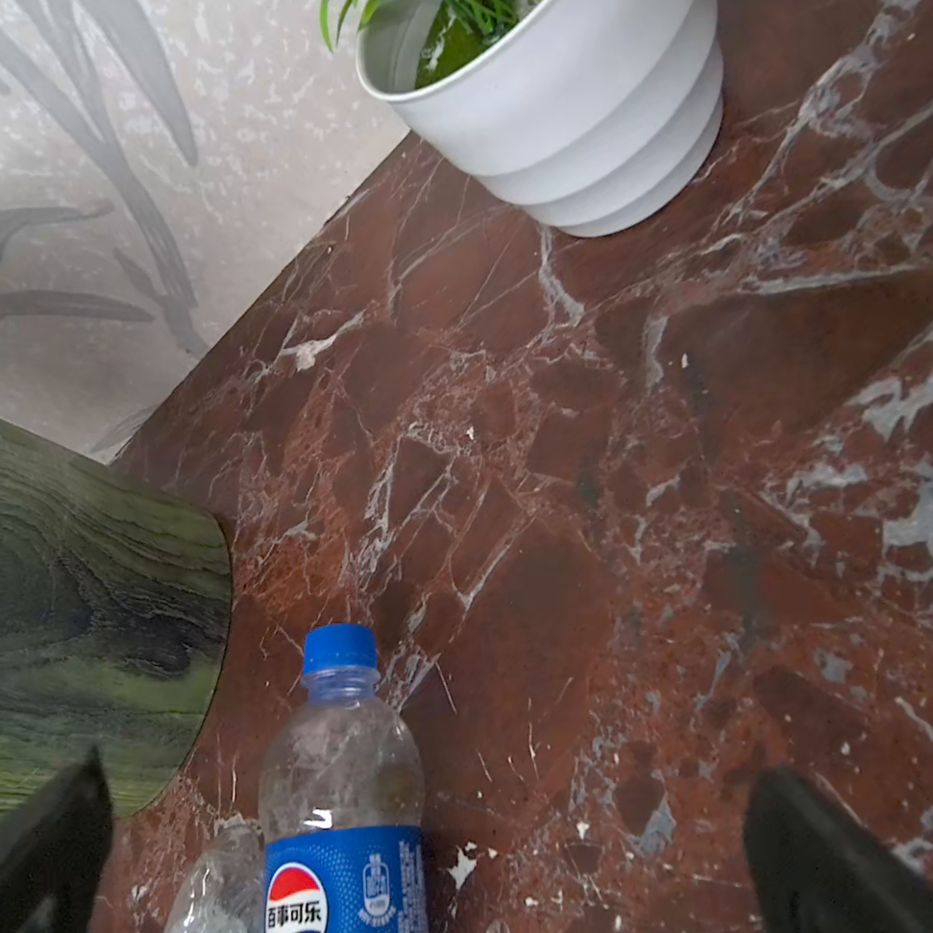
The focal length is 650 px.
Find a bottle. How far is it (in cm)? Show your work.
Location: (342, 771)
Opposite edges: (259, 812), (421, 810)
Span in pixels = √((421 − 259)² + (812 − 810)²) = 162 px
Physical span ≈ 5.7 cm
Depth = focal length × physical span ÷ span in pixels = 650 × 5.7 ÷ 162 = 22.9 cm
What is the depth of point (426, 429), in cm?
33.4
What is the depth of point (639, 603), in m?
0.230
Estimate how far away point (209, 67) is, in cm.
42.4
